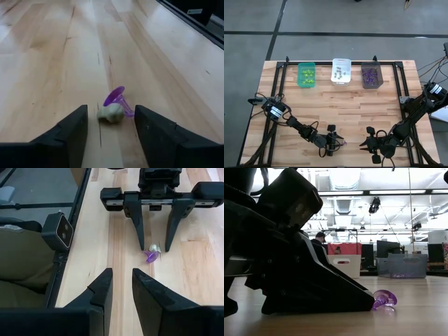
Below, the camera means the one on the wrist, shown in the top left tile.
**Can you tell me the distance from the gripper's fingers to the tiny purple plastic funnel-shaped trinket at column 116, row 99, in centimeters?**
About 1.0 centimeters straight-line.

